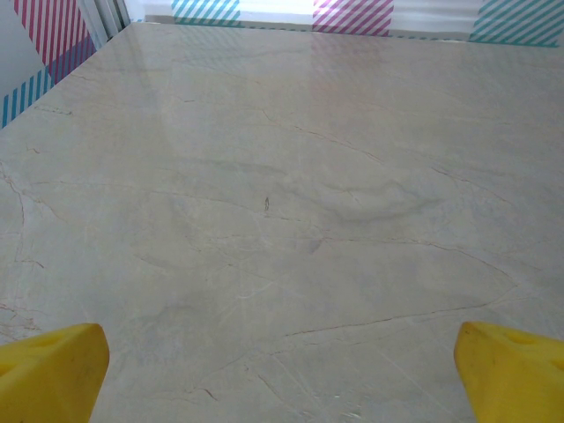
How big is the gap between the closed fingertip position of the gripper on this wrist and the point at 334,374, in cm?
6.6

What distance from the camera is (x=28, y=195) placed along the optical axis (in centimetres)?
21.8

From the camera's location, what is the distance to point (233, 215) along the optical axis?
0.669 feet

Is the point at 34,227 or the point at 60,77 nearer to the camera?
the point at 34,227

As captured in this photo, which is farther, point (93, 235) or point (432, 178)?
point (432, 178)

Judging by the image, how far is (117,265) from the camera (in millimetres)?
182

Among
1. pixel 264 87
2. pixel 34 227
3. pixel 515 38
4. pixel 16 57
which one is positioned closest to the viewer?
pixel 34 227

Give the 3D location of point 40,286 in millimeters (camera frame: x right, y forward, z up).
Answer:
(-120, 174, -38)

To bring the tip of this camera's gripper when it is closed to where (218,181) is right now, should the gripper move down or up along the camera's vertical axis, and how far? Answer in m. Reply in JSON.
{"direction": "up", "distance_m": 0.056}

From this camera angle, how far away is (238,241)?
191 mm

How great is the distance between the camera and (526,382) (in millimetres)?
69

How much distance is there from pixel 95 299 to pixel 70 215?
0.07 m

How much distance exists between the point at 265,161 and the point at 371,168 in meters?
0.07

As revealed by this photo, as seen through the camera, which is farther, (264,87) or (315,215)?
(264,87)

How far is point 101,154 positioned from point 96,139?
0.82 inches

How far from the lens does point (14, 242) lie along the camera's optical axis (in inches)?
7.60

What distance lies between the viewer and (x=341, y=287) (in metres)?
0.17

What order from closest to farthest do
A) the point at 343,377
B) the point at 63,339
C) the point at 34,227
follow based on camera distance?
1. the point at 63,339
2. the point at 343,377
3. the point at 34,227

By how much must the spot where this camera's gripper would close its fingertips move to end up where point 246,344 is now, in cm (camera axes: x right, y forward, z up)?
(-1.4, 6.1, -2.3)

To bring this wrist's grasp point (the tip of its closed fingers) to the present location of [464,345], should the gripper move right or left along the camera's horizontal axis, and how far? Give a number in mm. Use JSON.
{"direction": "right", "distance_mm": 49}

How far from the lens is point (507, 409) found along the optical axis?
0.07 metres

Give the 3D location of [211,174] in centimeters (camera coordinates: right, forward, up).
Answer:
(-4.3, 22.8, 2.5)

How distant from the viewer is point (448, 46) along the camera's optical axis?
13.90 inches

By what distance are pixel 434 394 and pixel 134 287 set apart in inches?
5.69

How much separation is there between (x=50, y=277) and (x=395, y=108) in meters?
0.26

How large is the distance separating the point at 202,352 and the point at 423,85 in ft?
0.92

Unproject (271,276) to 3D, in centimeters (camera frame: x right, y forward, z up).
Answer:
(-0.3, 17.6, -3.2)
